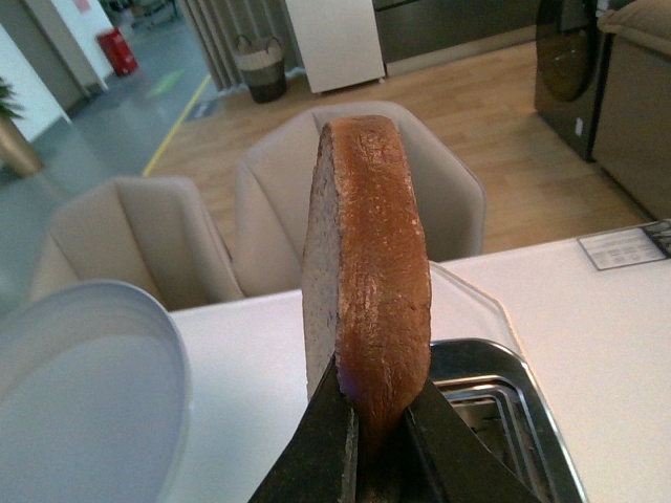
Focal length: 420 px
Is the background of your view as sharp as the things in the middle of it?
No, the background looks softer and blurrier than the middle of the view.
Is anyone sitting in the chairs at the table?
No, the chairs at the table are empty.
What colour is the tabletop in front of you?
White
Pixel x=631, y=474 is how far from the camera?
Roughly 40.7 cm.
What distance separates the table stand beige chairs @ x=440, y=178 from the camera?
About 77.8 cm from the camera.
